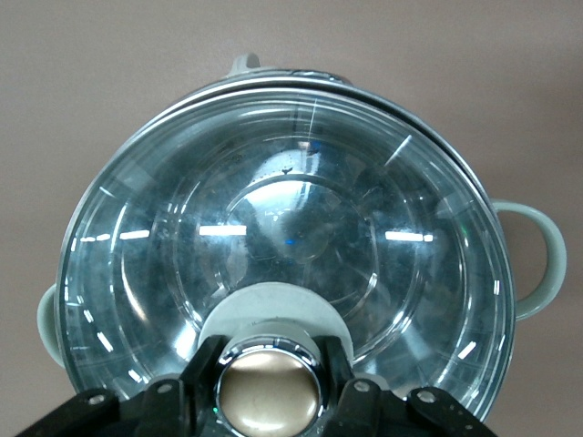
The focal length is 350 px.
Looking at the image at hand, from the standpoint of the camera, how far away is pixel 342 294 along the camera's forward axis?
190 millimetres

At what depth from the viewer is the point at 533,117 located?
286 mm

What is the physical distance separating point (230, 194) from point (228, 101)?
48mm

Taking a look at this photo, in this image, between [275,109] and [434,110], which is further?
[434,110]

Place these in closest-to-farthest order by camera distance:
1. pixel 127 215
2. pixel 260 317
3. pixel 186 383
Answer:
pixel 186 383 < pixel 260 317 < pixel 127 215

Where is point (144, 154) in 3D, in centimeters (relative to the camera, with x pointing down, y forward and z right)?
(-3.4, 17.3, -7.4)

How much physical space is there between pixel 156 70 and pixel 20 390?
14.07 inches

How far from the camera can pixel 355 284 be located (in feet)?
0.624

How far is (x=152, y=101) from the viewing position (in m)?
0.301

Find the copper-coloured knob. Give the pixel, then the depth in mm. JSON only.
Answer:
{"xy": [267, 395], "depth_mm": 133}

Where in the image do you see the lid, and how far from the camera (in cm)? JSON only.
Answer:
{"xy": [282, 219], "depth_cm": 18.5}

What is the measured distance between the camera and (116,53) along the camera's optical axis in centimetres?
29.5

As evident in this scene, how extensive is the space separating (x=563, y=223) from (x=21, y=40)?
1.603ft

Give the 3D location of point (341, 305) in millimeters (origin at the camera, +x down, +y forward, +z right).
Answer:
(45, 190, 25)

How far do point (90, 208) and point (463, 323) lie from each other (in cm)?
19.8

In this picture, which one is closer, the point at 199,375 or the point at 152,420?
the point at 152,420

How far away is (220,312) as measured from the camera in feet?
0.516

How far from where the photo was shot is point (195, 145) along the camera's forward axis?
0.579 ft

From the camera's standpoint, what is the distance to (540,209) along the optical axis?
0.301 m
